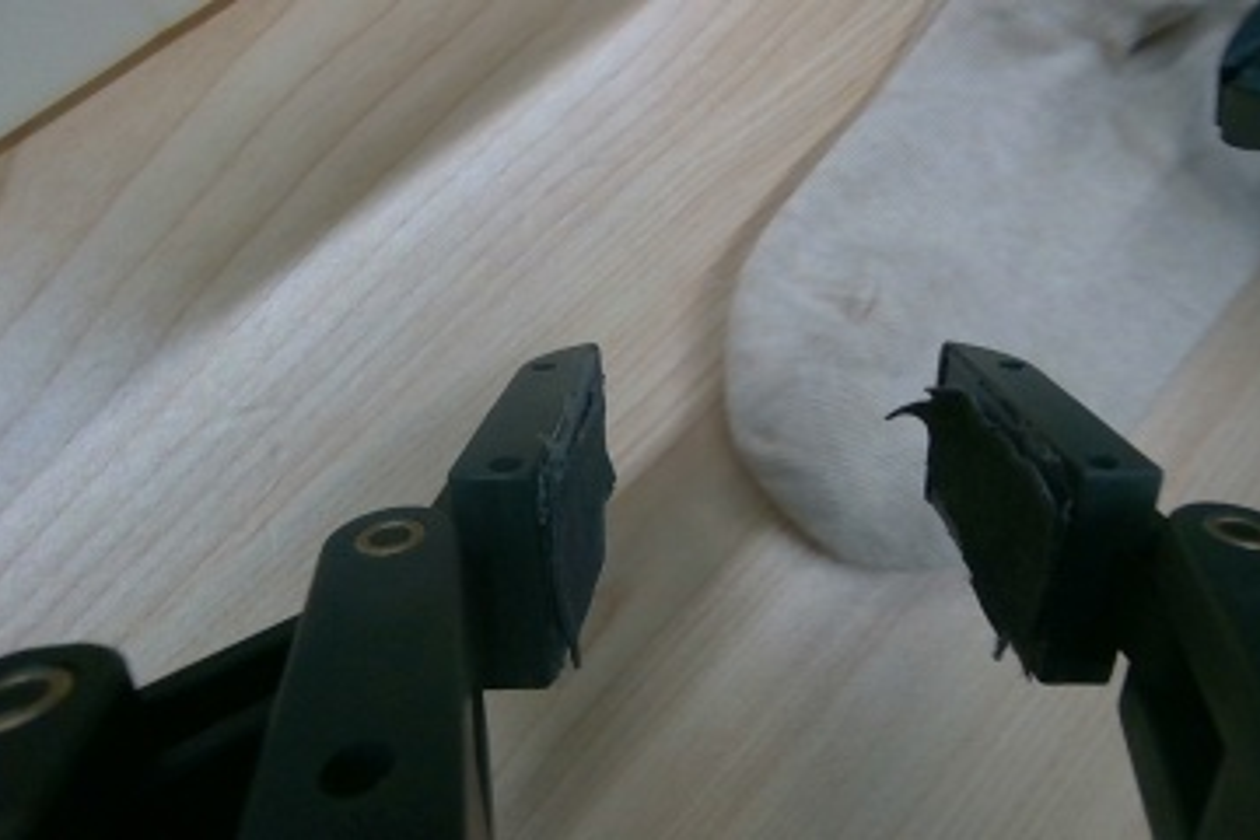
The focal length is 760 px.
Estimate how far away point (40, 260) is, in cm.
12.1
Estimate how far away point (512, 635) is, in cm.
7.9
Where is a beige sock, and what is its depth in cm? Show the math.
Location: (1030, 218)
Opposite edges: (850, 129), (1165, 381)
Apparent size = √((1165 − 850)² + (381 − 129)²) = 403 px
True size ≈ 8.6 cm
Depth = focal length × true size ÷ apparent size = 760 × 8.6 ÷ 403 = 16.2 cm
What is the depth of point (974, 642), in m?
0.145
